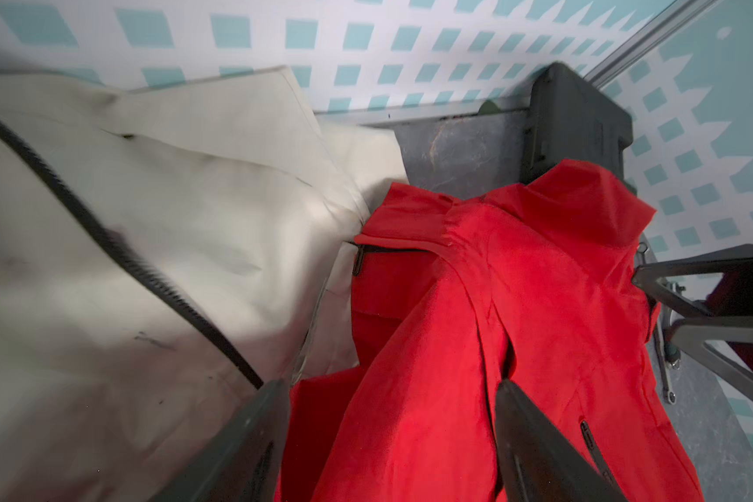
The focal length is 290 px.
For the black zipper tape located at (104, 238) to end up at the zip located at (591, 448), does it shift right or left? right
Would a 0.074 meters advance along the gripper axis leave the fingertips short of the level of the zip located at (591, 448)? yep
Relative to the camera, is the black zipper tape located at (104, 238) closer or farther than the zip located at (591, 448)? closer
In the image, going from the zip located at (591, 448) to the black zipper tape located at (104, 238), is the direction up or down? up
